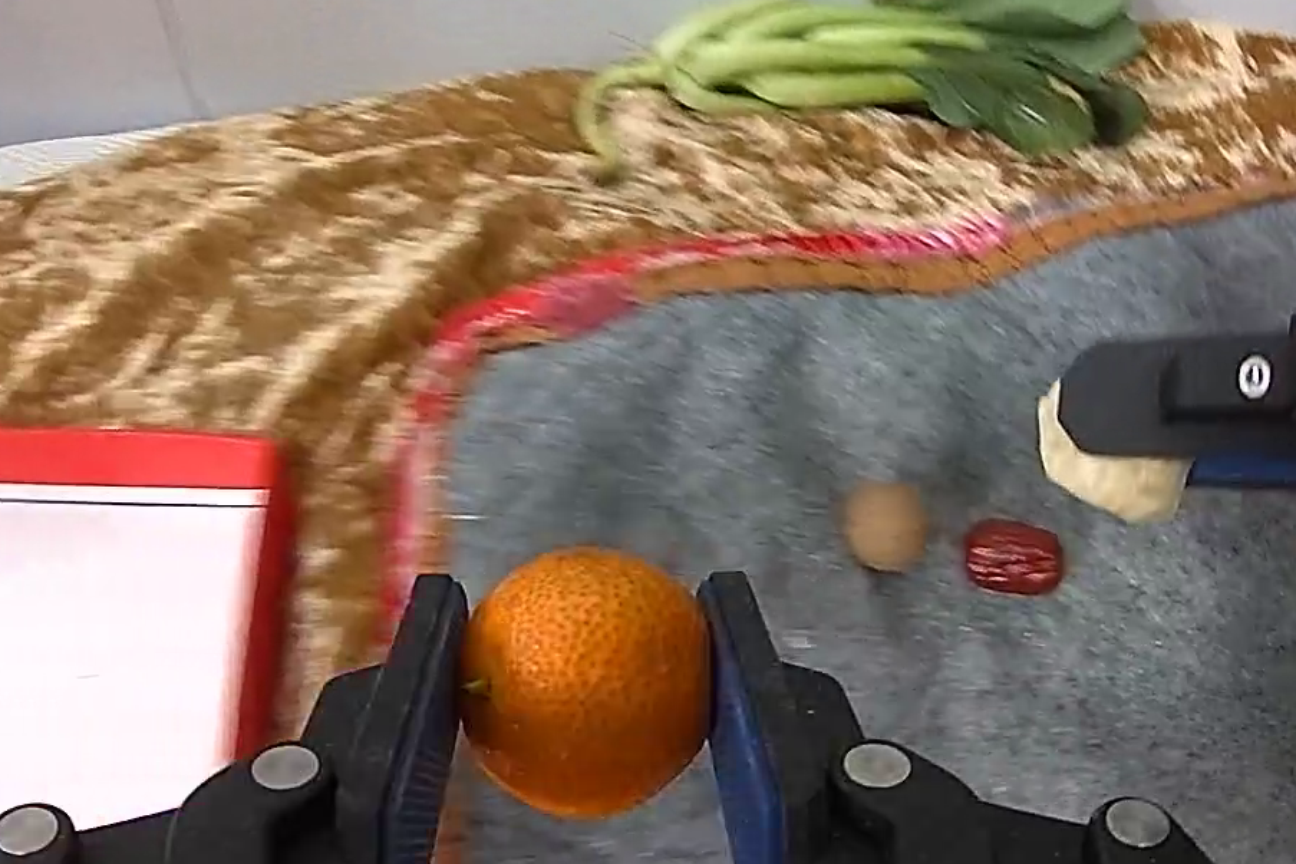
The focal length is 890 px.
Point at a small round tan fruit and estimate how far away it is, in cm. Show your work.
Position in the image: (884, 527)
Opposite edges: (885, 482), (885, 573)
Span in pixels = 573 - 482 = 91 px
Physical span ≈ 2.2 cm
Depth = focal length * physical span / span in pixels = 890 * 2.2 / 91 = 21.5 cm
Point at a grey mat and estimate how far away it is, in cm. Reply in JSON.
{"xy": [1245, 719], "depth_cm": 16.6}
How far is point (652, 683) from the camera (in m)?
0.097
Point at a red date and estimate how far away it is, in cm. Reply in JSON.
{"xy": [1013, 559], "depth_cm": 19.6}
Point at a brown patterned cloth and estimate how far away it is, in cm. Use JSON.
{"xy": [164, 290], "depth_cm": 26.7}
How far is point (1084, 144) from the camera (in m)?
0.282
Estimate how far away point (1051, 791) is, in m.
0.165
